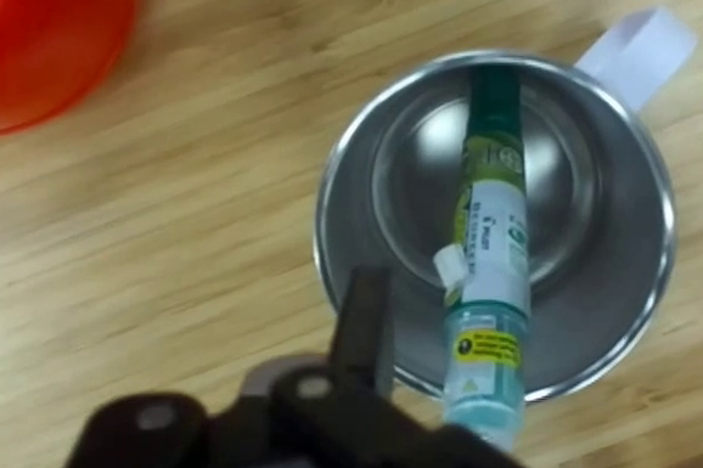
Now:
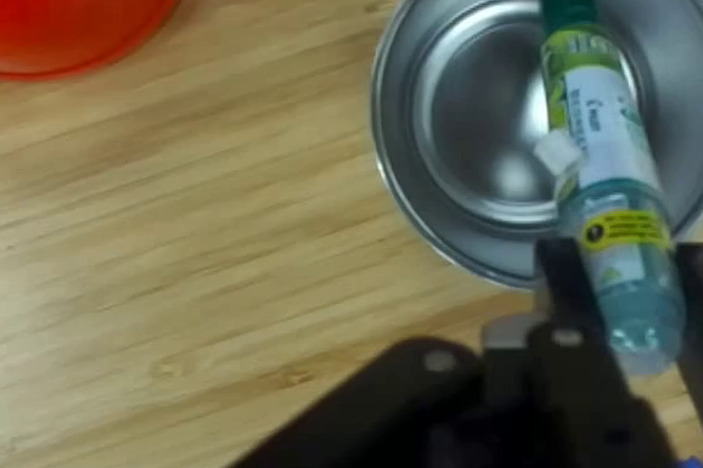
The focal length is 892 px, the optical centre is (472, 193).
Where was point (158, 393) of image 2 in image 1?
hidden
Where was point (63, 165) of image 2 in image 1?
[28, 214]
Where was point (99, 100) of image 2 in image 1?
[57, 149]
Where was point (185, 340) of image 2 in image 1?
[158, 377]
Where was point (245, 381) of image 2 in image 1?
hidden
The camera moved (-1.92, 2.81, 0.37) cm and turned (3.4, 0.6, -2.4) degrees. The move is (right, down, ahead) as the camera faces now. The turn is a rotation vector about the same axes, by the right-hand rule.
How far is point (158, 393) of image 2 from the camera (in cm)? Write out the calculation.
Same point in image 1: hidden, so can't triangulate
Estimated depth: about 31.0 cm
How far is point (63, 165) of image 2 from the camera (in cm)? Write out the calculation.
Same point in image 1: (28, 214)
Lens distortion: small
Without the rotation = (28, 214) rotated by (-3.4, -0.6, 2.4) degrees = (14, 248)
Shift in y = 248 - 165 = 83 px
Pixels from centre = 248 - 193 = 55 px
Depth = (focal length * move down - pixels from centre * move ahead) / shift = (892 * 2.81 - 55 * 0.37) / 83 = (2506.52 - 20.35) / 83 = 2486.17 / 83 = 30.0 cm
